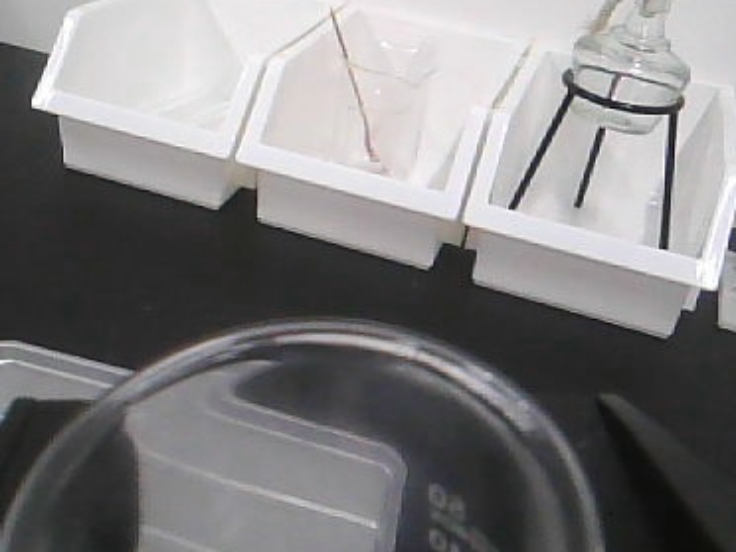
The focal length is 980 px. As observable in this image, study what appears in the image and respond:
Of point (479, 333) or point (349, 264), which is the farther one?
point (349, 264)

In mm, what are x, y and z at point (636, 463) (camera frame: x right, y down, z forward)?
(27, 19, 102)

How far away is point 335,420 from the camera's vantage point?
0.116 metres

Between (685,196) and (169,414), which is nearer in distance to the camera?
(169,414)

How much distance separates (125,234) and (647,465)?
1.925ft

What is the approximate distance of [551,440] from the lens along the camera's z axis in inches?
4.11

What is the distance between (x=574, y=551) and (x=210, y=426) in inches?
1.70

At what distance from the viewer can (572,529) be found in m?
0.094

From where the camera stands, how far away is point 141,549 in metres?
0.108

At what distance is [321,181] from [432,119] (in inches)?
7.00

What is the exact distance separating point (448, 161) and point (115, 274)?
0.964 ft

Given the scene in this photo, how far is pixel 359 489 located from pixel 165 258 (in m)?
0.531

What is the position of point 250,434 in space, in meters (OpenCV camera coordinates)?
(-0.014, 0.019, 0.116)

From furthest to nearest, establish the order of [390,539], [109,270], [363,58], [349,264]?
[363,58] → [349,264] → [109,270] → [390,539]

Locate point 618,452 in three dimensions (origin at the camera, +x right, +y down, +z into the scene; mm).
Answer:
(26, 18, 106)

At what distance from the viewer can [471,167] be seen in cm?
63.6

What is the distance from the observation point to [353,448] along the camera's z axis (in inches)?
4.64

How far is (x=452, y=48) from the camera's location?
2.640 feet

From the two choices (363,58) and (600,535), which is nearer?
(600,535)

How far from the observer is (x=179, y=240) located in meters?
0.656

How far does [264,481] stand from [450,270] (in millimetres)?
566

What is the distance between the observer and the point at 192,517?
0.380 ft

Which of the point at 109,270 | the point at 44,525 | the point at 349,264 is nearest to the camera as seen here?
the point at 44,525
